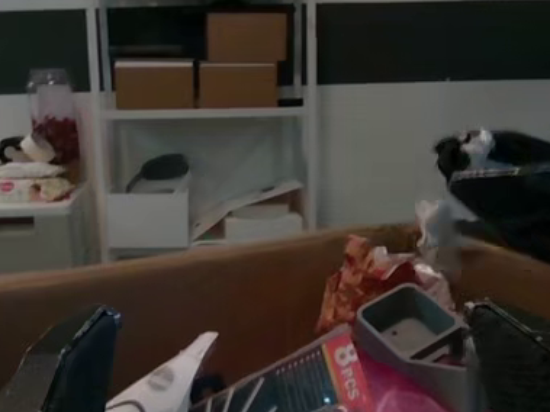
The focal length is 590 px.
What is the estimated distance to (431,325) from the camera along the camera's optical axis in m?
0.338

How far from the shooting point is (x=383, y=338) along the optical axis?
32.6 centimetres

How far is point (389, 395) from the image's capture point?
0.967 feet

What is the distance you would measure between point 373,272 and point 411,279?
2.7 cm

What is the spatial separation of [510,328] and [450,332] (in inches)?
9.05

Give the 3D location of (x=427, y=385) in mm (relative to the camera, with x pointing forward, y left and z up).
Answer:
(295, -76, -90)

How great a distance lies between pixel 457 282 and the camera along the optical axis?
491mm

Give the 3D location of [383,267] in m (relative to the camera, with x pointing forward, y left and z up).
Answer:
(0.413, -0.075, -0.043)

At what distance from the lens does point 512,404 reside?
0.093m

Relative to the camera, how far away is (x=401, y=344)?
0.328 meters

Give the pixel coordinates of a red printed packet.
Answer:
(357, 406)

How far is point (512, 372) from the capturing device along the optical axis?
93 millimetres

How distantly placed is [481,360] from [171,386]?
26.1 cm

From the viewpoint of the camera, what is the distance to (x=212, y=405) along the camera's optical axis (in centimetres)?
32.1
